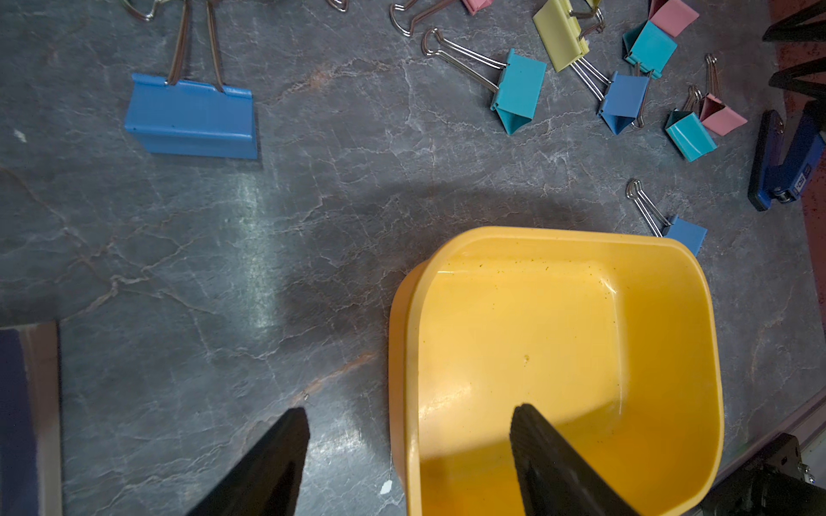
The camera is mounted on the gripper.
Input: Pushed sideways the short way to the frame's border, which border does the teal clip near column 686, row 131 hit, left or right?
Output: right
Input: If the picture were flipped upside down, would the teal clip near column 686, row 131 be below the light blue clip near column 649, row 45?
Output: no
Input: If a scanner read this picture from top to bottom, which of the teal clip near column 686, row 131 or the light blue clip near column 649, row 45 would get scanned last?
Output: the teal clip
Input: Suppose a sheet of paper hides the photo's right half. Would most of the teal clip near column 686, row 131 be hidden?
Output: yes
